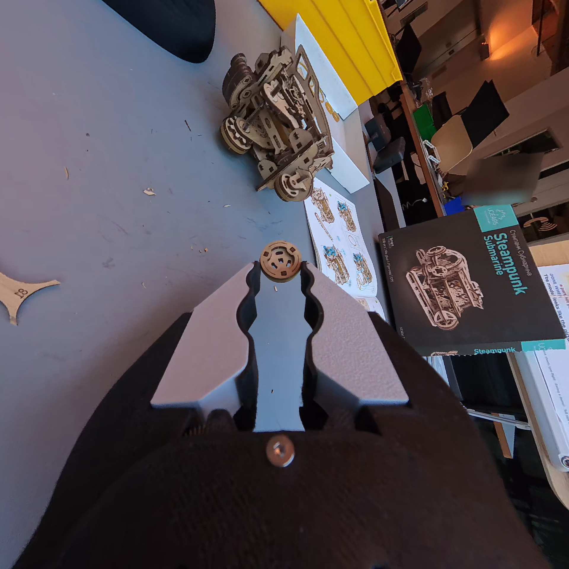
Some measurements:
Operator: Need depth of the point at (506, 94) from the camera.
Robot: It's about 4.245 m away.
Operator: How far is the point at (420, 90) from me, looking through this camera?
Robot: That's 2.151 m.
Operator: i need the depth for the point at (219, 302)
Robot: Maybe 0.100 m.
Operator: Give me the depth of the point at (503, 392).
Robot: 0.953 m, roughly.
